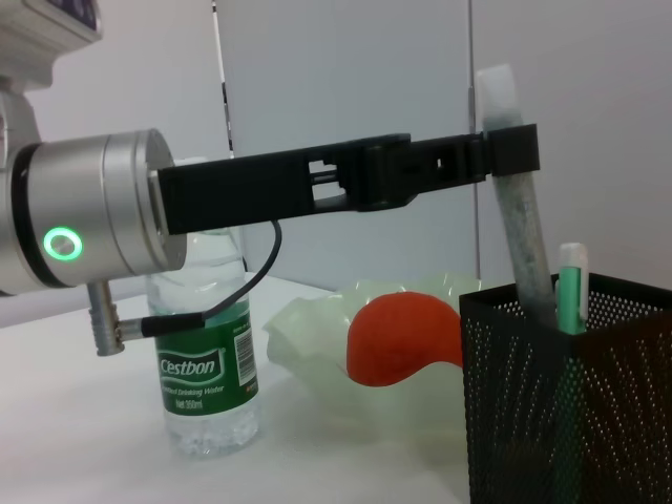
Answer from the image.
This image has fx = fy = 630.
pen holder position in the image: (x=567, y=390)
depth to pixel (x=361, y=257): 69.2 centimeters
